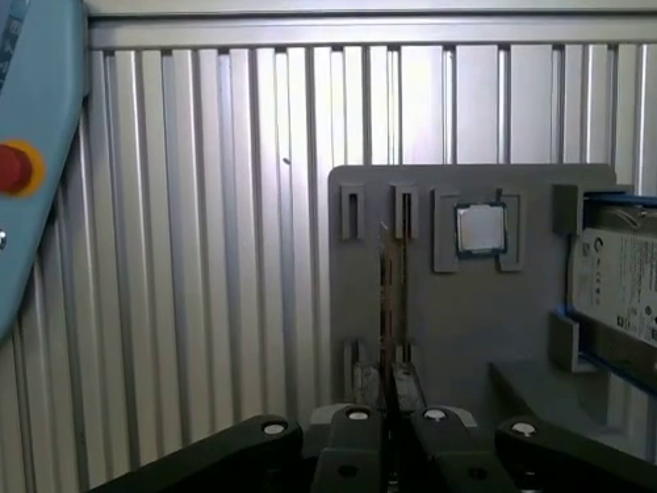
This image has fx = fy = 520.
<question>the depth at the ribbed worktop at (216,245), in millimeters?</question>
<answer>377 millimeters or so.</answer>
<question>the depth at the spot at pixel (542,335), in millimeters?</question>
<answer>374 millimeters or so.</answer>
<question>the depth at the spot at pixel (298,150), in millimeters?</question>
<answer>369 millimeters or so.</answer>
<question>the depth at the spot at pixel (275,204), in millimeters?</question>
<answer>374 millimeters or so.</answer>
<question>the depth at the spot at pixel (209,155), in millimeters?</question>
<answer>370 millimeters or so.</answer>
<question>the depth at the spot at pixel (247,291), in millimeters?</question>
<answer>381 millimeters or so.</answer>
